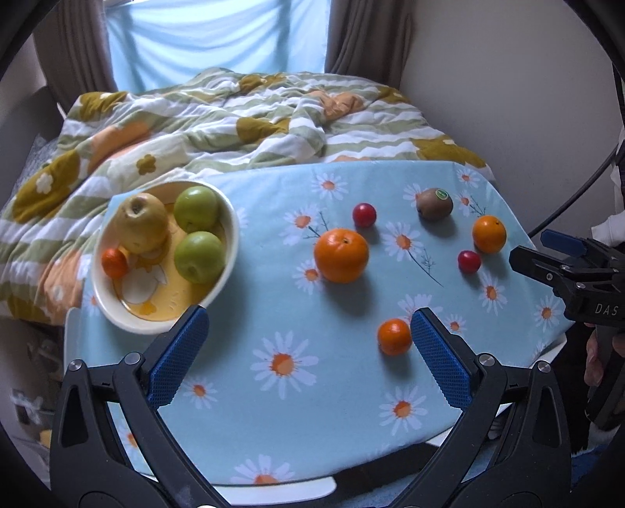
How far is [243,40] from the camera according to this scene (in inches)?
38.99

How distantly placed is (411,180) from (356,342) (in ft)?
0.90

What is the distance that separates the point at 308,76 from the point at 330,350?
1235 mm

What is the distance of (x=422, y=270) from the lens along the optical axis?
27.7cm

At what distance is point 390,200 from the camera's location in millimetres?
337

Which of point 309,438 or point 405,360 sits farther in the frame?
point 405,360

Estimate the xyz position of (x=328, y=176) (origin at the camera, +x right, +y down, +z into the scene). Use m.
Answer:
(0.026, -0.094, 0.353)

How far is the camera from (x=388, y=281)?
0.27 m

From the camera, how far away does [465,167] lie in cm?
41.1

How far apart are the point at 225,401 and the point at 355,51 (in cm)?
153.8

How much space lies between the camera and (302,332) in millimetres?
228

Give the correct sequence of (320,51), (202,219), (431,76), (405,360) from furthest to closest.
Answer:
(320,51), (431,76), (202,219), (405,360)

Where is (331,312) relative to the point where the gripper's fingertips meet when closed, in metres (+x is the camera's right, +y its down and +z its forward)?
(0.021, 0.041, 0.111)

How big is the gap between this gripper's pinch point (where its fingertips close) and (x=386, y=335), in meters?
0.12

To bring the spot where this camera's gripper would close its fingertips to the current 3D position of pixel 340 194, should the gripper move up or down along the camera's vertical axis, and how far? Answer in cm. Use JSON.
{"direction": "up", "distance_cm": 9.7}

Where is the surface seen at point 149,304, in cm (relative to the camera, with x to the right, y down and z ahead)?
(-17.9, 7.2, 21.6)

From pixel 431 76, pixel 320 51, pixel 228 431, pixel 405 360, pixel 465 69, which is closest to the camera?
pixel 228 431

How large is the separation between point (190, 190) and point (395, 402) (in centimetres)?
31.4

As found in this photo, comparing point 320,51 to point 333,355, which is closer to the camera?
point 333,355

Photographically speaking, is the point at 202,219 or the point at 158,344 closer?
the point at 158,344

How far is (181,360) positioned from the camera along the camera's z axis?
7.6cm

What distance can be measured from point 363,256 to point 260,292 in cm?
11.4

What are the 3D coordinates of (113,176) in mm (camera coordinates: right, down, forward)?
(-589, -185, 521)

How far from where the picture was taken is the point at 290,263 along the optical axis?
26.9 centimetres

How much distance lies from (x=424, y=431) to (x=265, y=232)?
0.971ft

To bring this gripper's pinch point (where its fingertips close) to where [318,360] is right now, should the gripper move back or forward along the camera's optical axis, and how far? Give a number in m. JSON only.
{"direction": "forward", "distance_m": 0.082}

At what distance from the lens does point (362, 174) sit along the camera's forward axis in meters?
0.36
